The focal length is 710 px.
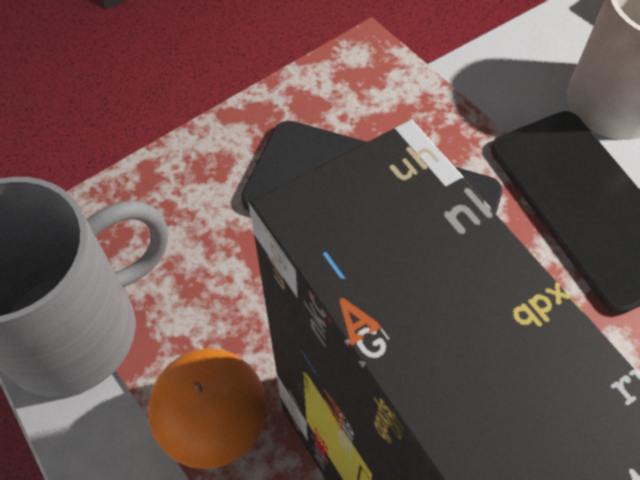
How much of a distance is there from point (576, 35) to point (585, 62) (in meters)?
0.082

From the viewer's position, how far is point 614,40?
44.4 cm

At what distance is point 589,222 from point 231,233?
8.97 inches

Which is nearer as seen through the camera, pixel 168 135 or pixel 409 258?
pixel 409 258

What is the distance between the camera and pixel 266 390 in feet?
1.332

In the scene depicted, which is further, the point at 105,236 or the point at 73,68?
the point at 73,68

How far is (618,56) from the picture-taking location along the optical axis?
1.468ft

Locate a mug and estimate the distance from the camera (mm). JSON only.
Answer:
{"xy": [86, 301], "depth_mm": 349}

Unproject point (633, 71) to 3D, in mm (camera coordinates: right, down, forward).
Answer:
(197, -106, 448)

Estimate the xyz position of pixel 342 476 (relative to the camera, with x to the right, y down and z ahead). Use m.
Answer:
(0.010, 0.106, 0.320)

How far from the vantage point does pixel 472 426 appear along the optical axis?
7.19 inches

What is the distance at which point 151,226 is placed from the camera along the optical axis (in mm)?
386

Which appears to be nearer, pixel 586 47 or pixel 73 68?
pixel 586 47

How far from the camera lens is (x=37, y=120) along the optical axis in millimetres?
1304

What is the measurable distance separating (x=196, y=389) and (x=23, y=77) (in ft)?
3.905

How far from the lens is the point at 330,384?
0.242m

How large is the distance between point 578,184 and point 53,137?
105.3 cm

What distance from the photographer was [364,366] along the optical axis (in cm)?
19.1
